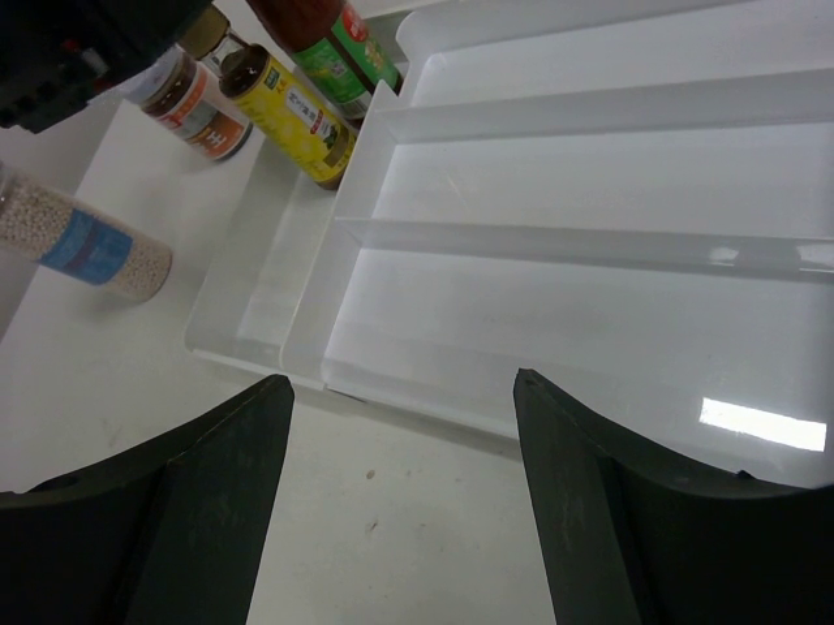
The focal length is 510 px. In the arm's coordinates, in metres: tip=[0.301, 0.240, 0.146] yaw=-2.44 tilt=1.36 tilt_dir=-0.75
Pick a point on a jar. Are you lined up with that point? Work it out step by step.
Jar: at (47, 227)
Where the gripper would land, going straight down: (534, 455)
Offset right in the image ≈ -0.309 m
Offset up in the image ≈ 0.178 m
Image right, in the arm's axes = (cos(yaw), sin(yaw)) = (cos(-2.44), sin(-2.44)) = (-0.764, -0.645)
Image up, in the arm's axes = (-sin(yaw), cos(yaw)) = (0.645, -0.764)
Move = offset right × image right + offset up × image up = -0.309 × (-0.764, -0.645) + 0.178 × (0.645, -0.764) = (0.351, 0.063) m
Target = tip + move = (0.301, 0.240) + (0.351, 0.063) = (0.652, 0.303) m
Distance to move = √(0.351² + 0.063²) = 0.357 m
Lined up (within 0.02 m)? 0.357 ≥ 0.02, so no
